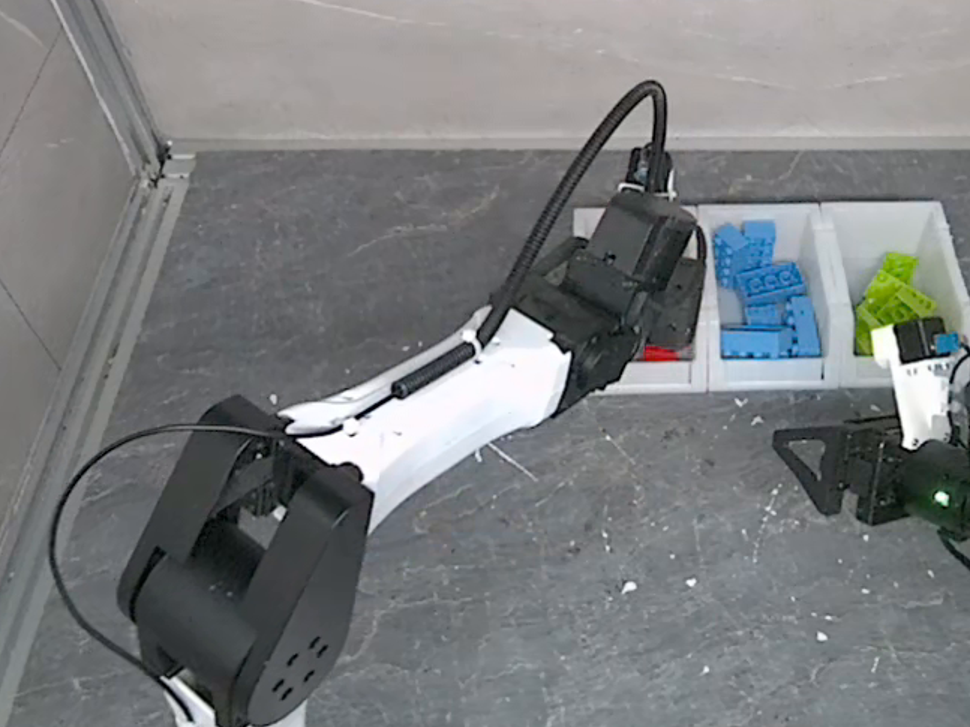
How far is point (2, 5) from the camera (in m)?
0.980
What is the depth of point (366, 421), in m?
0.538
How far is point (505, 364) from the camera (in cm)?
61.5
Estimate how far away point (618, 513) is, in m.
0.953
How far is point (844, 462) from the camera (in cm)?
77.4
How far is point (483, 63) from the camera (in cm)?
118.4
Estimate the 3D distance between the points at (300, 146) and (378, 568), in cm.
52.7
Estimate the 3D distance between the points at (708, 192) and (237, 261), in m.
0.504
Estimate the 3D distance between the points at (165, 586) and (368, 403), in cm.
12.2
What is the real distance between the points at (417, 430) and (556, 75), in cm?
70.6
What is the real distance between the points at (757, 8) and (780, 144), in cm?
17.4
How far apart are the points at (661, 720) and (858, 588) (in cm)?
19.7
